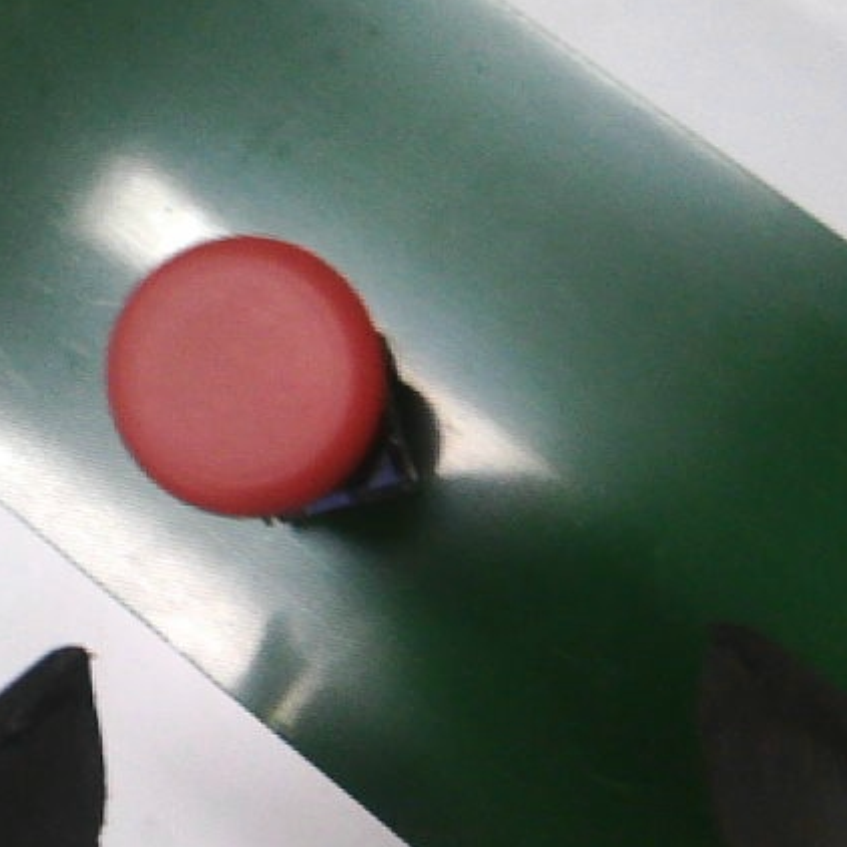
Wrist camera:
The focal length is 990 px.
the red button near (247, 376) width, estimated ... 34 millimetres
